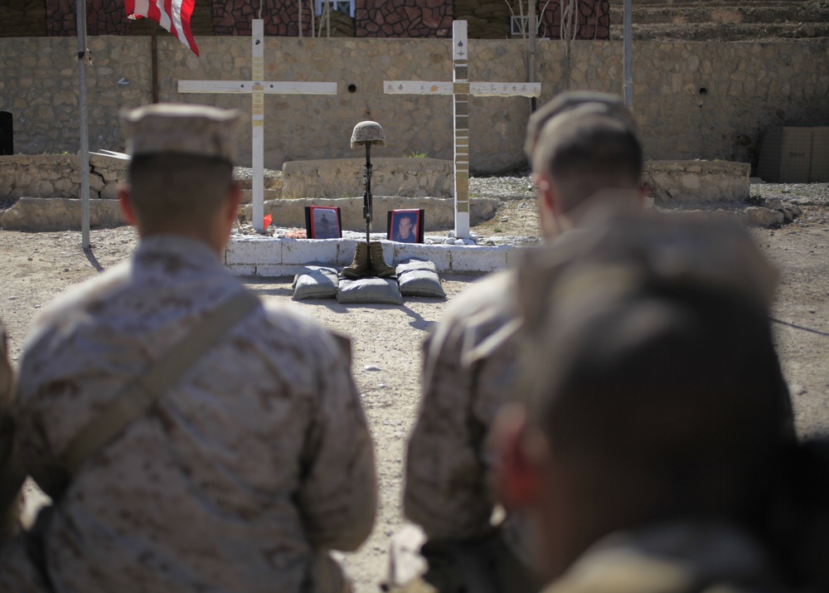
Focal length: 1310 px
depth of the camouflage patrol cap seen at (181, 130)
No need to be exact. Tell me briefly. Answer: Maybe 241 cm.
